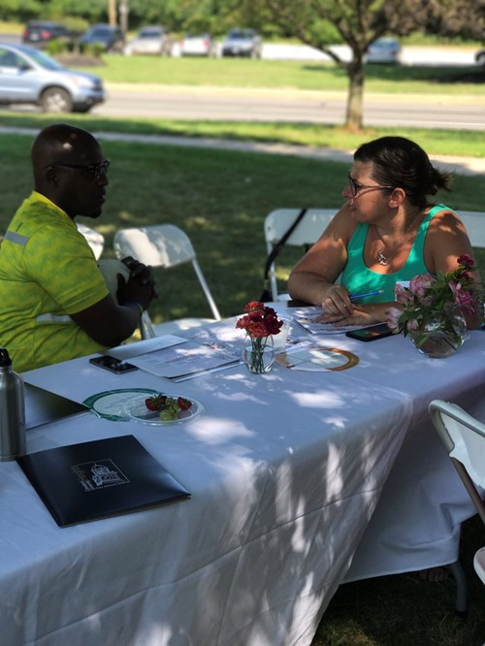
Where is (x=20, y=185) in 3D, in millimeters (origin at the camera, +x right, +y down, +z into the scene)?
(-2615, -1619, 10180)

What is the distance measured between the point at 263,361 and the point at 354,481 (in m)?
0.48

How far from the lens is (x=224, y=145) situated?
13.3 metres

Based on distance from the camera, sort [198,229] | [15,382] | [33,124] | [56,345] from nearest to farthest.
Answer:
[15,382]
[56,345]
[198,229]
[33,124]

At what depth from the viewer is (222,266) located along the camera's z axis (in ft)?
24.4

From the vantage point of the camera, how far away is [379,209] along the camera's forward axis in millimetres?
3480

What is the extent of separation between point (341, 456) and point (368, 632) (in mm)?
899

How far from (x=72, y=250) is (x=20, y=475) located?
50.3 inches

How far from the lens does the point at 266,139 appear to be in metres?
14.0

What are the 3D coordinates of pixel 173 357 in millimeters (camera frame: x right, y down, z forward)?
(-227, 113, 2820)

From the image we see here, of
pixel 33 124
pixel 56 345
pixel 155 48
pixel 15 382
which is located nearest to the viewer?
pixel 15 382

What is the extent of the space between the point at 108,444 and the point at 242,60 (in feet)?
135

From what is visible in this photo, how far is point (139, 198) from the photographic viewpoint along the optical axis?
9766 mm

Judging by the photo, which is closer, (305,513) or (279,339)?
(305,513)

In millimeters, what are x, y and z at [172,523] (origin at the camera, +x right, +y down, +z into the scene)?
(-150, 427, 1840)

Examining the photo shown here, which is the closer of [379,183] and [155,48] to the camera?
[379,183]

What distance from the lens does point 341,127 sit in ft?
47.5

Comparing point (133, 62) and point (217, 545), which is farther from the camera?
point (133, 62)

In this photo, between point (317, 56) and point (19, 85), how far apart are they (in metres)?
32.8

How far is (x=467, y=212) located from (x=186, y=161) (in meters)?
7.88

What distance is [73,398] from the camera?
243cm

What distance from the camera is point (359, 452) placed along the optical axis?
7.67 feet

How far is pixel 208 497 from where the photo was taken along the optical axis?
1.91 m
